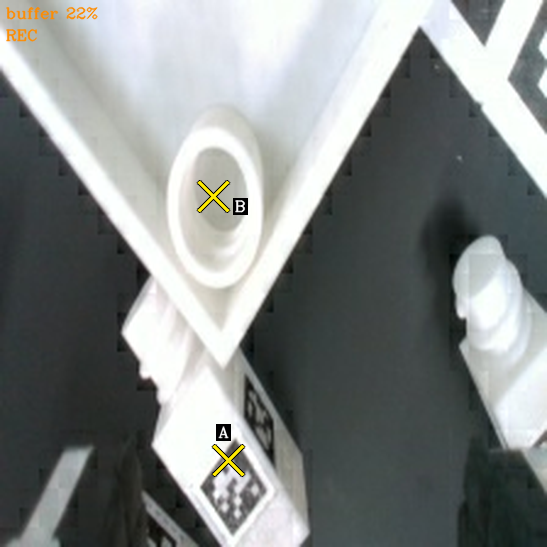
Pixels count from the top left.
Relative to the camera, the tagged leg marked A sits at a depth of 0.164 metres.
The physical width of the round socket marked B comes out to 0.033 metres.
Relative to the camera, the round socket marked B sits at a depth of 0.163 metres.
